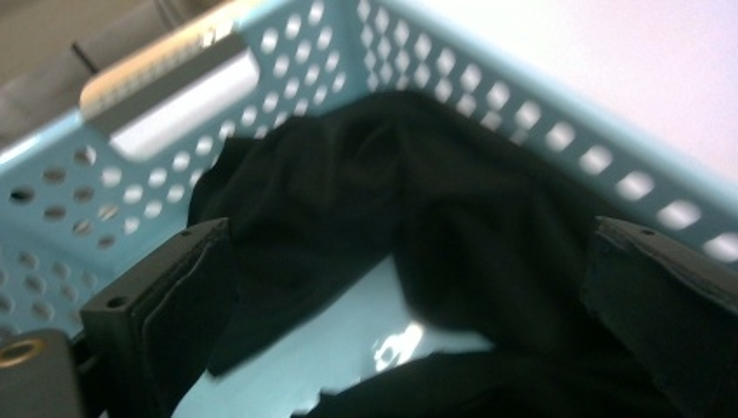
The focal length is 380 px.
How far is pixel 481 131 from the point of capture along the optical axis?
0.168m

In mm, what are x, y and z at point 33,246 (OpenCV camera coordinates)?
(-157, 17, 176)

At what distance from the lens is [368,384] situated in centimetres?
16.8

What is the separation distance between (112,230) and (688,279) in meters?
0.239

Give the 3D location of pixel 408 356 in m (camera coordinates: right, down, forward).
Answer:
(0.018, 0.069, 0.177)

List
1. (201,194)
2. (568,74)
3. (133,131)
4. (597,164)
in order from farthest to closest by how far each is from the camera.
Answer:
(568,74)
(201,194)
(133,131)
(597,164)

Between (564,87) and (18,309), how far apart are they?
304 millimetres

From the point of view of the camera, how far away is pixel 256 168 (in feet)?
0.648

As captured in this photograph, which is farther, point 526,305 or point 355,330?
point 355,330

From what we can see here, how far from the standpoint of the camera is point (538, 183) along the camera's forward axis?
15.4cm

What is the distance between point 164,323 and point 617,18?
0.332 m

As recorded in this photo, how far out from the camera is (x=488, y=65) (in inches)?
5.86

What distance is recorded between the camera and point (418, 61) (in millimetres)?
184

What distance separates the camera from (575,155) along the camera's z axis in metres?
0.139

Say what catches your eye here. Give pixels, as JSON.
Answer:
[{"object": "black cloth", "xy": [418, 216]}]

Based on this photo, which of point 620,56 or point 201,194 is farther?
point 620,56

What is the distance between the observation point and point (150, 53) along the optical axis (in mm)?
353

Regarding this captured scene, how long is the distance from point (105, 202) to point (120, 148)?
0.104 ft
